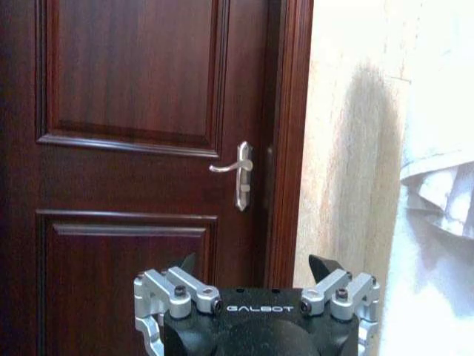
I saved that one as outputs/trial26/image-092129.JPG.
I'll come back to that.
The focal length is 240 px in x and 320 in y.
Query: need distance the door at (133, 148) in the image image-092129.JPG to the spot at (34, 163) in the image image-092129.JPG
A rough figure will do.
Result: 23 centimeters
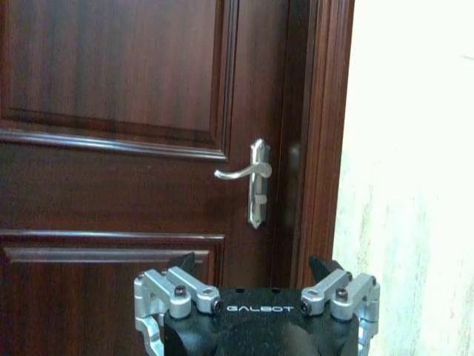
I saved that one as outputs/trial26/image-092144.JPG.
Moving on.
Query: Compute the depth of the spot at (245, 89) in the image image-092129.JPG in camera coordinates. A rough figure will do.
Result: 68 centimeters
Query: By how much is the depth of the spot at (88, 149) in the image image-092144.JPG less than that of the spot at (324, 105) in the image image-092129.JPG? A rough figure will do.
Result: 18 centimeters
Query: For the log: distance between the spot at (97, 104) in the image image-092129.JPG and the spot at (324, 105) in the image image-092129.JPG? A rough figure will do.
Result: 58 centimeters
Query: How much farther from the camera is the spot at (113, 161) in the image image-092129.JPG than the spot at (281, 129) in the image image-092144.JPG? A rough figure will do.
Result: 8 centimeters
